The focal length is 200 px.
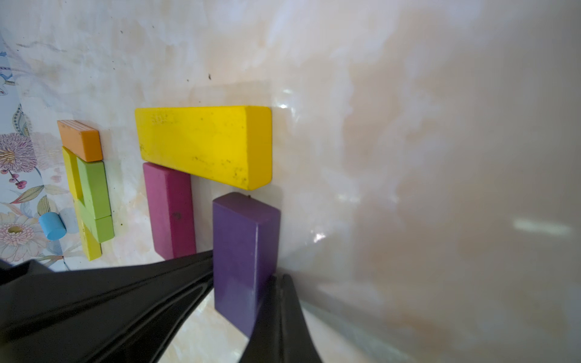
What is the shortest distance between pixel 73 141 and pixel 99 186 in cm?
5.3

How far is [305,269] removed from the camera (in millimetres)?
92

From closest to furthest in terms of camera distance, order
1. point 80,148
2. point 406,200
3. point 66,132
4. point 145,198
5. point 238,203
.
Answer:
1. point 406,200
2. point 238,203
3. point 145,198
4. point 80,148
5. point 66,132

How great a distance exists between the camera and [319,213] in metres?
0.082

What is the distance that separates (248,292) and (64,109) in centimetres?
34.6

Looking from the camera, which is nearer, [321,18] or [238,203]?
[321,18]

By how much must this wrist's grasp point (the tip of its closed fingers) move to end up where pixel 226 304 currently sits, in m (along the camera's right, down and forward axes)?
(-0.028, 0.006, 0.001)

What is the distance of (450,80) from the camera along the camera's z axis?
0.174ft

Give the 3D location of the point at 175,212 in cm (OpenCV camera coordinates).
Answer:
(-6.6, 2.1, 12.2)

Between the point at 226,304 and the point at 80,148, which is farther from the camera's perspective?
the point at 80,148

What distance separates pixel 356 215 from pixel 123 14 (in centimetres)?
19.1

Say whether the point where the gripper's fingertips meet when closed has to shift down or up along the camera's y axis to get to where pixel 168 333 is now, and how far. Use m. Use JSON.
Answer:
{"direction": "down", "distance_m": 0.022}

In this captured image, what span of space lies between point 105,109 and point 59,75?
14.2 centimetres

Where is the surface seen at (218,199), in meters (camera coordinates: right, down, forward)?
(-0.029, 0.010, 0.091)

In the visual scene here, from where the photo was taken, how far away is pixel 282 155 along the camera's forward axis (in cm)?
8.7

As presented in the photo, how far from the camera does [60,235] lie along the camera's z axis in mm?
435

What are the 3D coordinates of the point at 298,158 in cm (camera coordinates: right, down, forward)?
(0.6, -0.6, 8.3)

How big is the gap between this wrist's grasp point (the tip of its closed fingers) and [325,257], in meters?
0.027

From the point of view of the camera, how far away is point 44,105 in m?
0.327

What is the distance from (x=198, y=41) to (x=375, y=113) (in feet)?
0.307

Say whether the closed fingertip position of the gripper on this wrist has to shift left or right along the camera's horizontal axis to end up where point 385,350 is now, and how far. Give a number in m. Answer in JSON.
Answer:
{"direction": "right", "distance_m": 0.038}

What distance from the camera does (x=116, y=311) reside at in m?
0.076

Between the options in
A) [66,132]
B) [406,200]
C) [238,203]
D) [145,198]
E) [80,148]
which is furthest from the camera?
[66,132]

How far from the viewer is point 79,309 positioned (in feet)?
0.242

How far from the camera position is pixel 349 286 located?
0.081 metres
